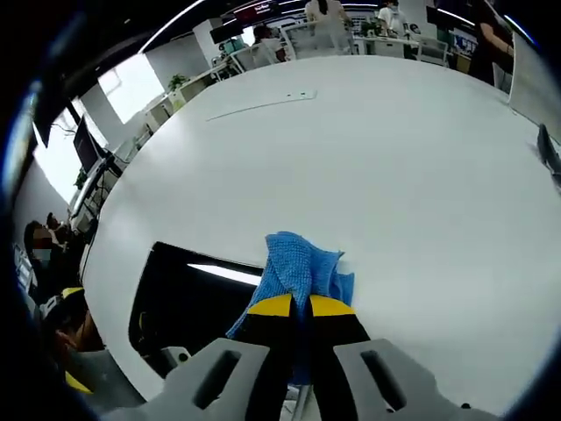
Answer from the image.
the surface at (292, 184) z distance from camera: 8.0 inches
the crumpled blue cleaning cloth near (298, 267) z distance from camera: 4.3 inches
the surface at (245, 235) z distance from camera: 7.1 inches
